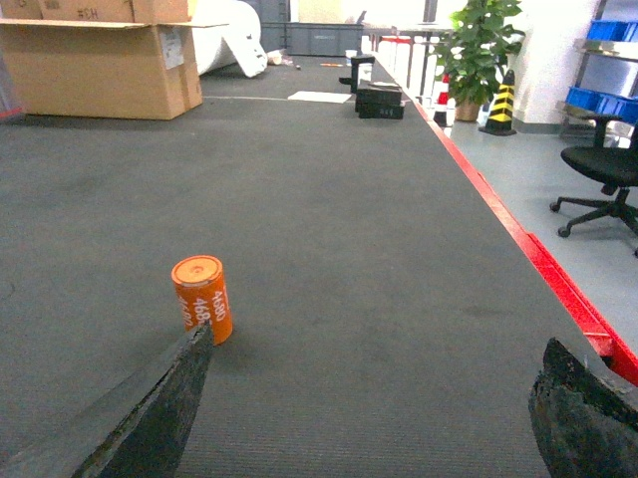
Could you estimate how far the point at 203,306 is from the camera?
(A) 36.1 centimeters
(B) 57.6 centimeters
(A) 36.1 centimeters
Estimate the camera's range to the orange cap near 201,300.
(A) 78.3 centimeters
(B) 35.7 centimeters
(B) 35.7 centimeters
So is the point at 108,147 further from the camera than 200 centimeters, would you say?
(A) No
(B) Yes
(A) No
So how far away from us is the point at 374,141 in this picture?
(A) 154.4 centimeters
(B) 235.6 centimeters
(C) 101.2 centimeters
(C) 101.2 centimeters
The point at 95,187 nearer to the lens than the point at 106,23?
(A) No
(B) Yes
(B) Yes
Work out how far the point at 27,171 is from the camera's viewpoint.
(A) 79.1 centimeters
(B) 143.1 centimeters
(A) 79.1 centimeters
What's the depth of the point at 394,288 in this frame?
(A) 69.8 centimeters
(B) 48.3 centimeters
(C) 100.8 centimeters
(B) 48.3 centimeters
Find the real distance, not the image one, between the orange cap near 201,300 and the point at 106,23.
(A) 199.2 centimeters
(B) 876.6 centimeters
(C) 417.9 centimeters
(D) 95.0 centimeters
(D) 95.0 centimeters
